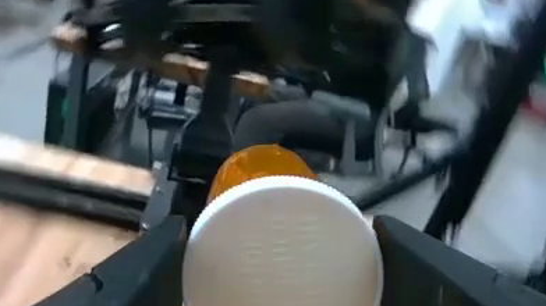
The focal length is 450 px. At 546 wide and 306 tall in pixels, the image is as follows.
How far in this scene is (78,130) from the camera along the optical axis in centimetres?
175.8

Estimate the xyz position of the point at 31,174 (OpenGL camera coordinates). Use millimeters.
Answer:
(-365, -33, -655)

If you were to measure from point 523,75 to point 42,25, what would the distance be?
4.866m

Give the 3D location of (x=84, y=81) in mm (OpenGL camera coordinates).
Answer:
(-723, 274, -1682)

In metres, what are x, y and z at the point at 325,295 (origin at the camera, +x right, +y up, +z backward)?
(0.012, -0.032, -0.102)

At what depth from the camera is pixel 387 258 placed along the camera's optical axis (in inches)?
3.79

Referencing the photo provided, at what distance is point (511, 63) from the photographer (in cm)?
57.0

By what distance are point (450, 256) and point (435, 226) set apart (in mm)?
611

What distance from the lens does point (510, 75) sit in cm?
57.2

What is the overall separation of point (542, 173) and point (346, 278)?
500.3 centimetres

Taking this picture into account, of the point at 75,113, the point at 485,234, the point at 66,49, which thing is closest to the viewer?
the point at 66,49

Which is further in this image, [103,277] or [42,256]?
[42,256]

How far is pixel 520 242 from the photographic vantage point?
290.3cm

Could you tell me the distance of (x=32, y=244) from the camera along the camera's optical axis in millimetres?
549

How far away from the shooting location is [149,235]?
0.089 meters

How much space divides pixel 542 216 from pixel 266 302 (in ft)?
12.739

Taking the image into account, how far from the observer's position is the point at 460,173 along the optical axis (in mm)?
621

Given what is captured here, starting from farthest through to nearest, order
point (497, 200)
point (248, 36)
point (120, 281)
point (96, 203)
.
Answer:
1. point (497, 200)
2. point (96, 203)
3. point (248, 36)
4. point (120, 281)

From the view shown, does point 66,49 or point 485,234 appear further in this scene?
point 485,234

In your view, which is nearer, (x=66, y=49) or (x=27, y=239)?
(x=27, y=239)

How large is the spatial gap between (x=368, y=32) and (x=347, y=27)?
0.043 feet

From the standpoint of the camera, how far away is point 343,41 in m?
0.265

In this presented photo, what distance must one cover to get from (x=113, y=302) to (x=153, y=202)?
0.625 m
